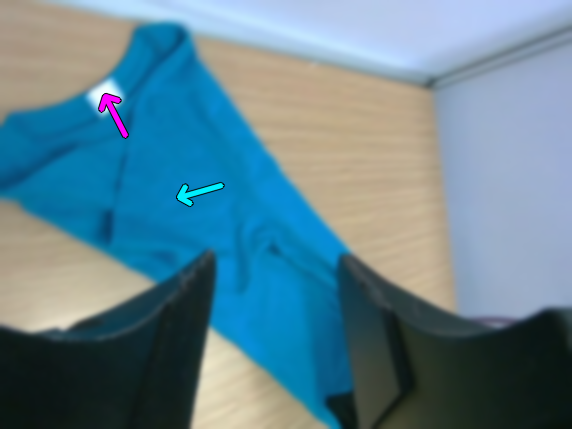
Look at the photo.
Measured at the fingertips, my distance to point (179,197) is 0.238 m.
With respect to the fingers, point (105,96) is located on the left.
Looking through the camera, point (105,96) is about 0.326 m away.
